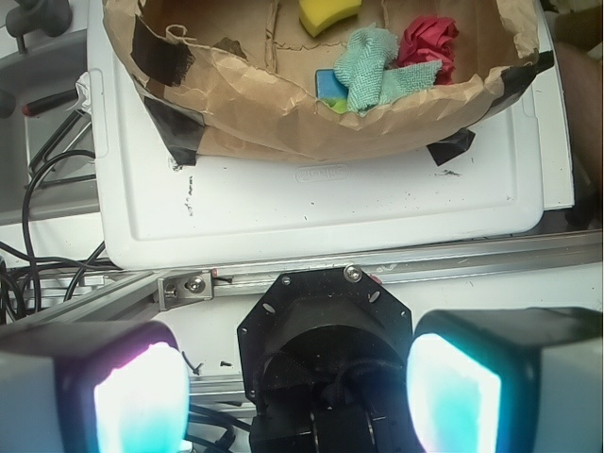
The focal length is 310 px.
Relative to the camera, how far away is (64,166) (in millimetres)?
302

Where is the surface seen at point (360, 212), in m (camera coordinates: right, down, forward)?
(0.065, -0.016, 0.279)

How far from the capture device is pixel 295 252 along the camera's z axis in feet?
0.916

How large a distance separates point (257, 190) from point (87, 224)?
0.171m

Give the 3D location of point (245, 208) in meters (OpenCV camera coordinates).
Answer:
(-0.038, -0.021, 0.285)

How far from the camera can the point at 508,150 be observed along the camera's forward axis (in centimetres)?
27.5

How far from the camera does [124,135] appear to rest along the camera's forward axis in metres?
0.297

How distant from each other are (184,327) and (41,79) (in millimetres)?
308

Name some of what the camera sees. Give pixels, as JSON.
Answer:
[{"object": "metal rail", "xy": [377, 270]}]

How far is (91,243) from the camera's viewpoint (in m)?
0.294

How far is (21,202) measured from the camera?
30.3 centimetres

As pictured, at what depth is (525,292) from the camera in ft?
0.882

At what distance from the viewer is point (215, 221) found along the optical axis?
0.286 meters

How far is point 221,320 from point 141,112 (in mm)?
215

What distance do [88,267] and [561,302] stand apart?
447 millimetres
